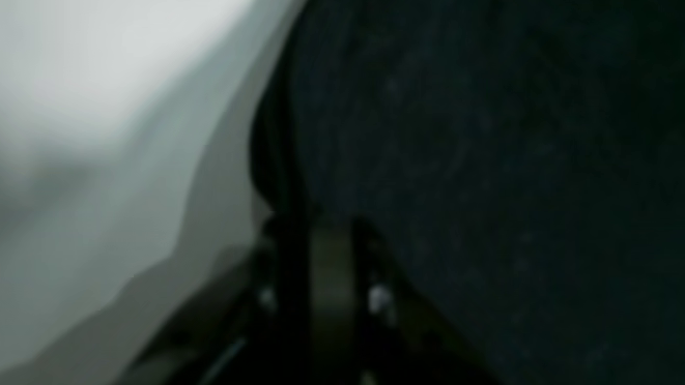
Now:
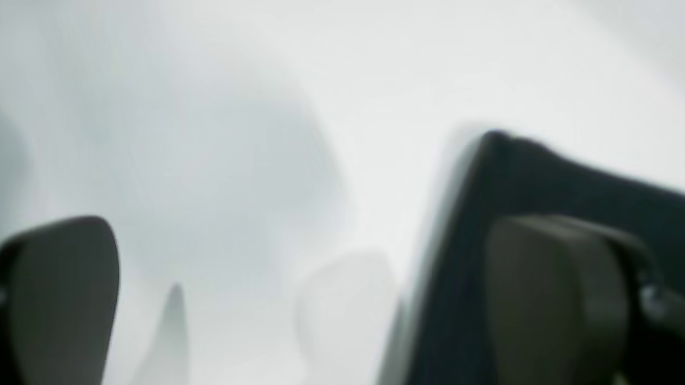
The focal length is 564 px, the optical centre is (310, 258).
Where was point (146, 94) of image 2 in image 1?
out of view
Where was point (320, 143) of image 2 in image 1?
out of view
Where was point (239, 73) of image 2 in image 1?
out of view
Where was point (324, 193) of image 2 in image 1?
out of view
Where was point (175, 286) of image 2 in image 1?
out of view
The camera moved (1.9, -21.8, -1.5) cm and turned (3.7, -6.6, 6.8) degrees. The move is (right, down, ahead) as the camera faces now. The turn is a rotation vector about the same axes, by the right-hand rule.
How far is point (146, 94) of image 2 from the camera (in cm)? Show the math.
Match in image 1: out of view, so can't triangulate
Depth ≈ 17.2 cm
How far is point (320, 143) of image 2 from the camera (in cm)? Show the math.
Match in image 1: out of view, so can't triangulate
Depth ≈ 17.0 cm
